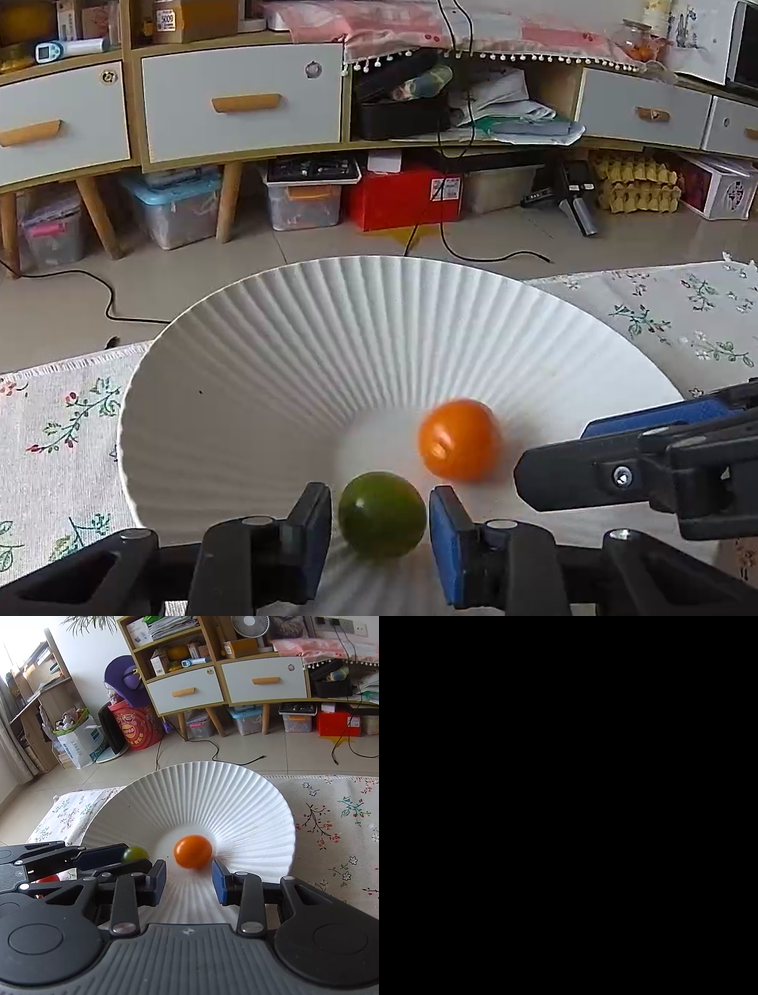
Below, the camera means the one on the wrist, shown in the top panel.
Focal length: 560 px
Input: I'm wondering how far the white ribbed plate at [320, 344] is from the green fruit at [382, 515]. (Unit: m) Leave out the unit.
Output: 0.104
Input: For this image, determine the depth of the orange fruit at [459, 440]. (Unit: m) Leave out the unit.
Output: 0.190
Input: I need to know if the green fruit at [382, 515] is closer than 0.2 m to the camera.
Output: Yes
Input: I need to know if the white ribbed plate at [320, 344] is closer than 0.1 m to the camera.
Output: No
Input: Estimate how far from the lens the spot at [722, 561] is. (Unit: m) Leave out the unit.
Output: 0.175
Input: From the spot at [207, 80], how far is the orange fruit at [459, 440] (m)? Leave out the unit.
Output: 0.878
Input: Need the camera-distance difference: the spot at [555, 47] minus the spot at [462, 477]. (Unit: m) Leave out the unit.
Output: 0.878
